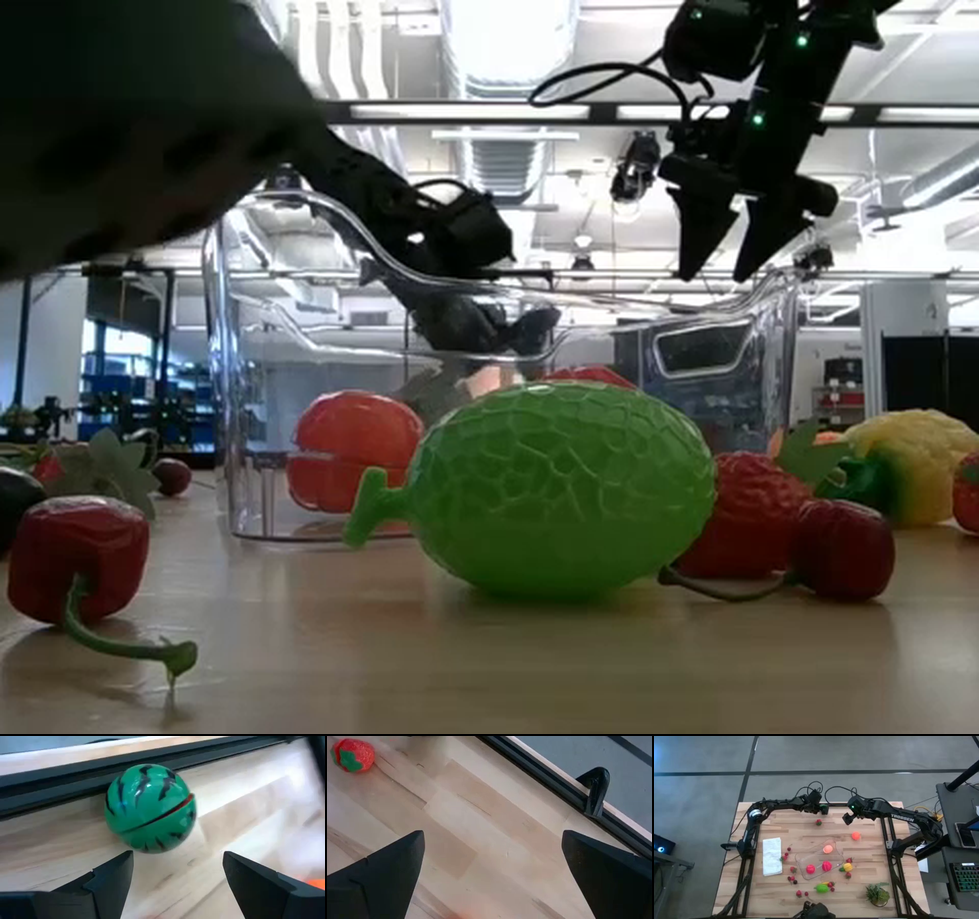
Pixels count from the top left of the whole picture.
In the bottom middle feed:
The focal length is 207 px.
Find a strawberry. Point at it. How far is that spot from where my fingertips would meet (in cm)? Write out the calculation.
Where the fingertips would meet: at (500, 839), depth ≈ 10.9 cm
Strawberry: at (353, 756), depth ≈ 25.2 cm
Ahead = object depth − fingertip depth = 25.2 − 10.9 = 14.3 cm
Right of the fingertips ≈ -16.7 cm
Down from the fingertips ≈ -7.7 cm
Total distance = √(ahead² + right² + down²) = √(14.3² + (-16.7)² + (-7.7)²) = 23.3 cm
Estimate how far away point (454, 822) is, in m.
0.284
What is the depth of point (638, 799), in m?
1.360
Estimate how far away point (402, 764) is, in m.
0.295
